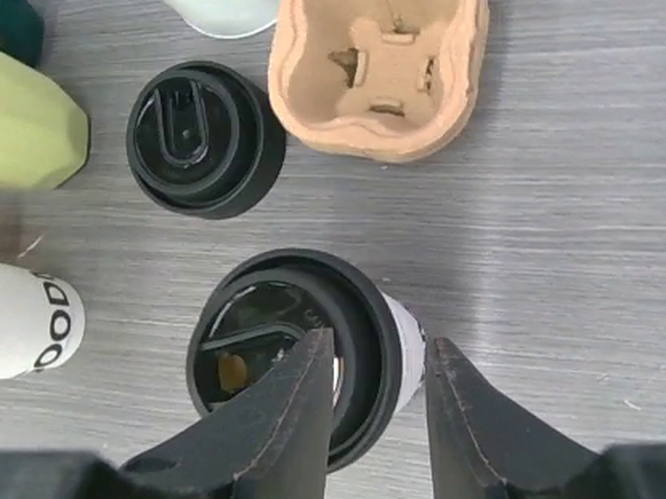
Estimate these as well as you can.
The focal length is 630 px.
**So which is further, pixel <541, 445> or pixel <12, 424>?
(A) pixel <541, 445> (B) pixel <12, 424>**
B

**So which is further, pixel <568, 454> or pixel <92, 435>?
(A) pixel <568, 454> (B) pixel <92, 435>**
B

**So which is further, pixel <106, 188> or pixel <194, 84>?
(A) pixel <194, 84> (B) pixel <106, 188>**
B

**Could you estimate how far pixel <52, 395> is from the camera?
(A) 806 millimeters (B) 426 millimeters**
B

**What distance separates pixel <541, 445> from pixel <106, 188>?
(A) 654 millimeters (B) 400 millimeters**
B

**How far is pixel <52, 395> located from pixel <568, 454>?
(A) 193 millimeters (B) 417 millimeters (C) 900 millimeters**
B

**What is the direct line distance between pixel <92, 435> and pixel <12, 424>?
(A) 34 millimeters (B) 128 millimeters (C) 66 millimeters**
C

